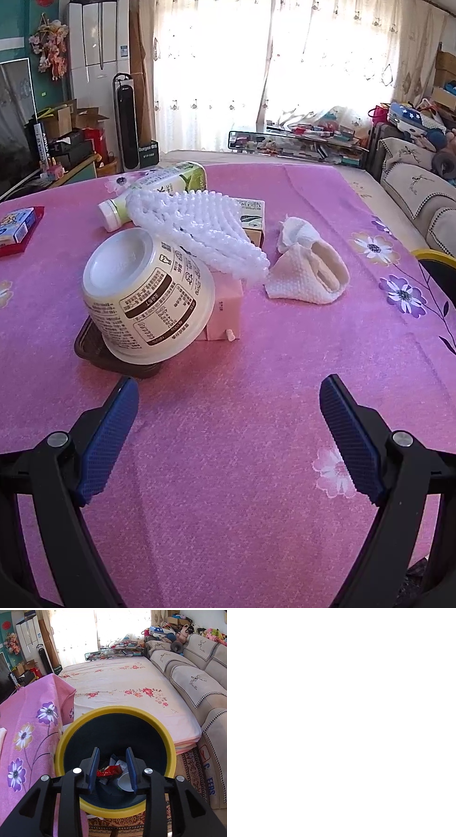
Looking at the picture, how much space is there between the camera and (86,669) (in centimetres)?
163.2

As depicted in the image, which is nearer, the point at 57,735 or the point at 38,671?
the point at 57,735

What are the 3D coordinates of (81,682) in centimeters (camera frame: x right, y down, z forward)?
(-43.2, -54.5, 133.1)

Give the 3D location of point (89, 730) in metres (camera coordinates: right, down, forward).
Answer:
(-0.061, 0.017, 0.261)

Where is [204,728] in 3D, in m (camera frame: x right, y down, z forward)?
(0.717, 0.040, 0.625)

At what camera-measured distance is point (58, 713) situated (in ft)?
0.820

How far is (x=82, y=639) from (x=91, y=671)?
120.4 cm

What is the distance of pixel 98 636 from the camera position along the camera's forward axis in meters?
1.885

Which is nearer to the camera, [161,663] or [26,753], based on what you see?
[26,753]

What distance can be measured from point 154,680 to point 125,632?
171.3 cm

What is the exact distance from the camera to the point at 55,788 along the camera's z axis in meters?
0.060

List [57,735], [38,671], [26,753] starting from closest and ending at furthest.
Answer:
1. [26,753]
2. [57,735]
3. [38,671]

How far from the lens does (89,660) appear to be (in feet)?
6.634

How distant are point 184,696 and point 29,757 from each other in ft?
3.854

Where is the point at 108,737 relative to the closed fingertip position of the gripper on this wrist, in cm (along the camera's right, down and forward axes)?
(-1.2, 0.2, 16.8)

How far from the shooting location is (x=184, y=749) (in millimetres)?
755

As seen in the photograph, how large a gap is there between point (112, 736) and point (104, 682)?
3.694ft

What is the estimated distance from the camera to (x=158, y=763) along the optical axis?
0.656ft

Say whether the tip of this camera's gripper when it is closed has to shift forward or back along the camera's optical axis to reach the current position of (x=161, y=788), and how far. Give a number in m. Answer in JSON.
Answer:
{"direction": "back", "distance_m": 0.074}

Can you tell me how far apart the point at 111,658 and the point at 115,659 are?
0.130 metres

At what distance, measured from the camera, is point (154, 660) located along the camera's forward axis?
1445mm

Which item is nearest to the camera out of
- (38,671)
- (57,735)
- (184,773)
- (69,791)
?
(69,791)

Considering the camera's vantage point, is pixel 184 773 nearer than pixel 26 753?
No

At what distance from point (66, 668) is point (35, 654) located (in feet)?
2.686

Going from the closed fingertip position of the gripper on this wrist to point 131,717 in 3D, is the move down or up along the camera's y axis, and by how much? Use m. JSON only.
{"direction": "up", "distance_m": 0.051}

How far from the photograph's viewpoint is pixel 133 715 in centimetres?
24.5

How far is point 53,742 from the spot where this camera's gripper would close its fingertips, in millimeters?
128
